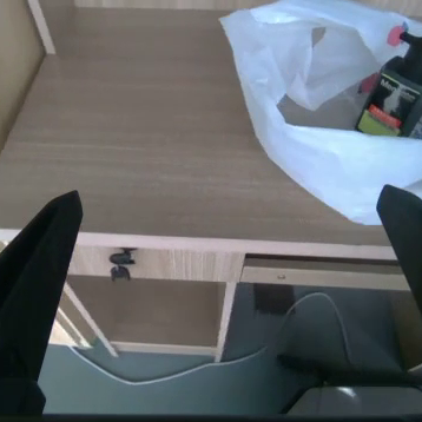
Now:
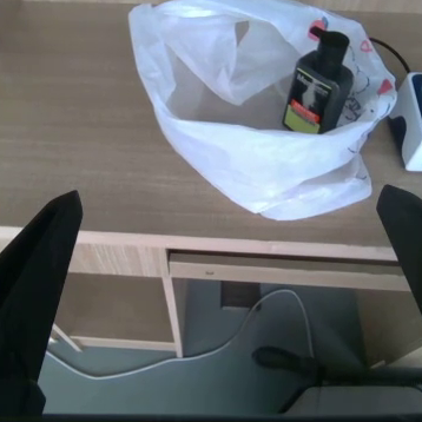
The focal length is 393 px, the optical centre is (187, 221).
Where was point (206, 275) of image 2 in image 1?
[278, 279]
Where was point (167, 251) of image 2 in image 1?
[246, 256]
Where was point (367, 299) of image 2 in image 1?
[403, 302]
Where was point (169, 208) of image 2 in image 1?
[255, 213]
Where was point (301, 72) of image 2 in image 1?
[385, 77]
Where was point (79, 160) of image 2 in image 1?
[158, 166]
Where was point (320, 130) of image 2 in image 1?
[401, 134]
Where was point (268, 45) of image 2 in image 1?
[342, 51]
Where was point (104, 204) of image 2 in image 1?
[187, 209]
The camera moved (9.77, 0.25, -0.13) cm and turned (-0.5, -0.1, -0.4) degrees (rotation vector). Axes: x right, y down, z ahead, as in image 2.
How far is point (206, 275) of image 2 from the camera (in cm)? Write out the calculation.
Same point in image 1: (278, 279)
Lens distortion: small
With the camera's turn undone = (278, 279) rotated by (0.5, 0.1, 0.4) degrees = (278, 276)
Disparity in x = 278 - 206 = 72 px
Pixels from centre = 278 - 187 = 91 px
Depth = (focal length * move right - pixels from centre * move ahead) / disparity = (393 * 9.77 - 91 * (-0.13)) / 72 = (3839.61 - (-11.83)) / 72 = 3851.44 / 72 = 53.5 cm
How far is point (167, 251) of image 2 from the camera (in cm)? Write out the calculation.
Same point in image 1: (246, 256)
Lens distortion: small
With the camera's turn undone = (246, 256) rotated by (0.5, 0.1, 0.4) degrees = (246, 253)
Disparity in x = 246 - 167 = 79 px
Pixels from centre = 246 - 187 = 59 px
Depth = (focal length * move right - pixels from centre * move ahead) / disparity = (393 * 9.77 - 59 * (-0.13)) / 79 = (3839.61 - (-7.67)) / 79 = 3847.28 / 79 = 48.7 cm
